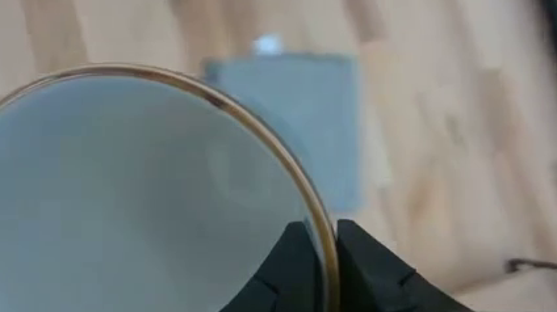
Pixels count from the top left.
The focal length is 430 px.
What's the z-distance of pixel x=99, y=165 from the camera? Close to 123 millimeters.
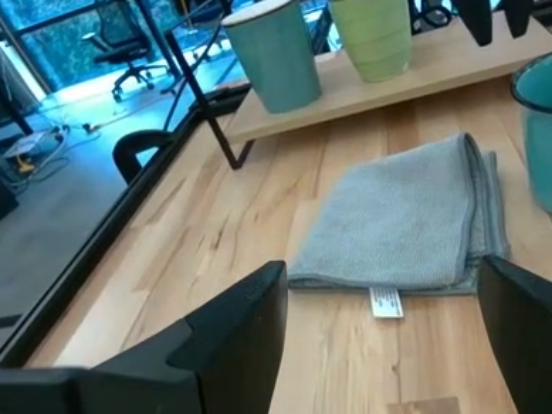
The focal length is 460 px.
What's the z-distance of pixel x=219, y=219 from the camera? Close to 511 millimeters.
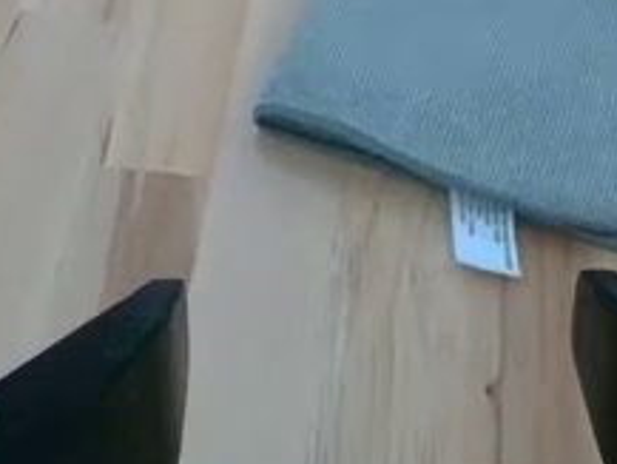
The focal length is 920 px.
What's the z-distance of pixel x=174, y=24 from the camera? Close to 343 millimeters.
